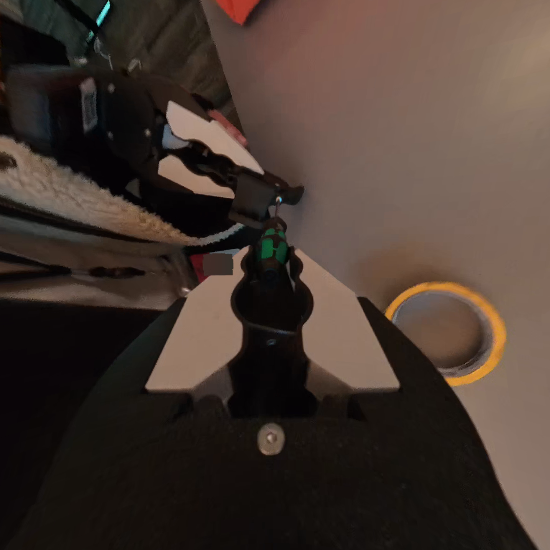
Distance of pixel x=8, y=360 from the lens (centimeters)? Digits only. 19.1
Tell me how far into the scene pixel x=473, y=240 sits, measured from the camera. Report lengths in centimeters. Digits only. 23.4
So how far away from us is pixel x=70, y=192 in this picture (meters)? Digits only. 0.215
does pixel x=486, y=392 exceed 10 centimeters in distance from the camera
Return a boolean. true
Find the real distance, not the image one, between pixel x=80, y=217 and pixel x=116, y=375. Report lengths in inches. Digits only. 11.1
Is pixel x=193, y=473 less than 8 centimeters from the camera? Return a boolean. true
